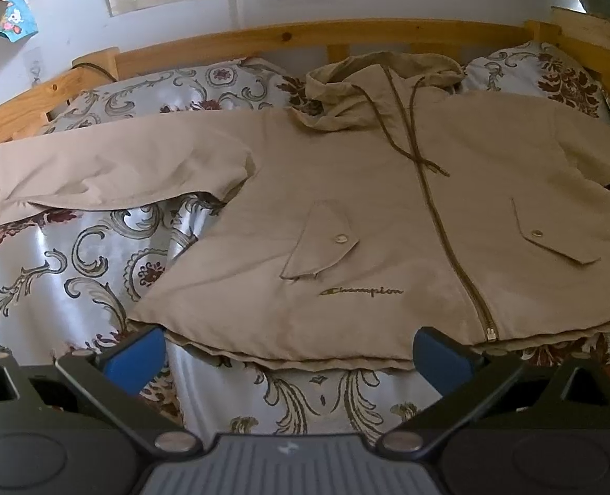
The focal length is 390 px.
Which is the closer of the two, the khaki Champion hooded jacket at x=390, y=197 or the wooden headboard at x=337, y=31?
the khaki Champion hooded jacket
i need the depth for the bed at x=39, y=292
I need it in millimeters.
291 millimeters
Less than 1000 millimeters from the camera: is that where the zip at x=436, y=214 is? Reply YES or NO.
YES
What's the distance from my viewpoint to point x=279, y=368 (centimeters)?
29.1 centimeters
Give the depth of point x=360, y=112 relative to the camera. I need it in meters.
0.625 meters
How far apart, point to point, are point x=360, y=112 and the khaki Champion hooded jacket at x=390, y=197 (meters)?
0.198 meters
